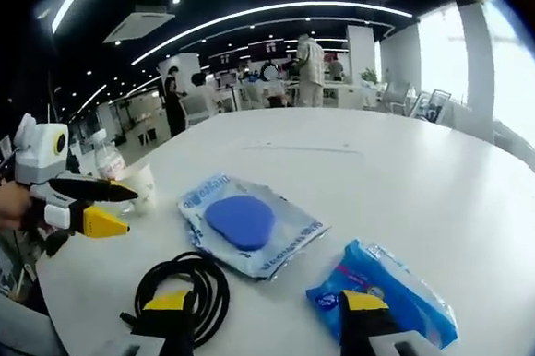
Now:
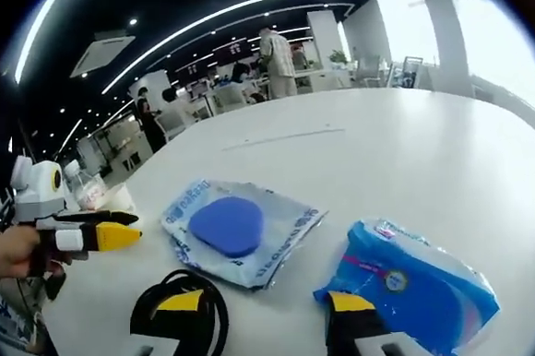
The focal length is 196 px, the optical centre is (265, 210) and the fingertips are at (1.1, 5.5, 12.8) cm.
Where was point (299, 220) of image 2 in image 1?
[305, 229]
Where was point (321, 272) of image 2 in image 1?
[316, 275]
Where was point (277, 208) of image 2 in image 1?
[287, 215]
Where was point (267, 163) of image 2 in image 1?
[284, 171]
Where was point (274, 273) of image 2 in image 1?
[277, 269]
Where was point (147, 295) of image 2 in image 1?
[157, 270]
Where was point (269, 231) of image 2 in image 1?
[278, 233]
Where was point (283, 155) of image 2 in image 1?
[300, 166]
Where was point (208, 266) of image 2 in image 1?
[219, 253]
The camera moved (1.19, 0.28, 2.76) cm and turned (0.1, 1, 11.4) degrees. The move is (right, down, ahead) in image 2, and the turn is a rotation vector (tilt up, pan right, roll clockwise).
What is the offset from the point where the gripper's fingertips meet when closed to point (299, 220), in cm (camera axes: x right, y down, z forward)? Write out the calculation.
Match in image 1: (305, 229)
Lens distortion: small
Without the rotation = (305, 229) rotated by (-0.1, -1, -11.4) degrees = (304, 221)
Parallax in x = 304 - 299 = 5 px, too small to triangulate
Estimated depth ≈ 18.8 cm
Right of the camera = (x - centre x) * depth / focal length = (299 - 265) * 18.8 / 196 = 3.3 cm
Down from the camera = (y - centre y) * depth / focal length = (220 - 210) * 18.8 / 196 = 1.0 cm
From the fingertips = (right, down, depth) - fingertips = (3.3, 1.0, 18.8) - (1.1, 5.5, 12.8) = (2.2, -4.5, 6.0) cm
Between the fingers? no
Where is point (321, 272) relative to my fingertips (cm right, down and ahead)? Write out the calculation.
Match in image 1: (316, 275)
Lens distortion: small
Without the rotation = (316, 275) rotated by (-0.1, -1, -11.4) degrees = (324, 264)
Parallax in y = 264 - 272 = -8 px, too small to triangulate
Estimated depth ≈ 15.5 cm
Right of the camera ≈ 4.7 cm
Down from the camera ≈ 5.3 cm
From the fingertips = (right, down, depth) - fingertips = (4.7, 5.3, 15.5) - (1.1, 5.5, 12.8) = (3.6, -0.2, 2.7) cm
Between the fingers? no
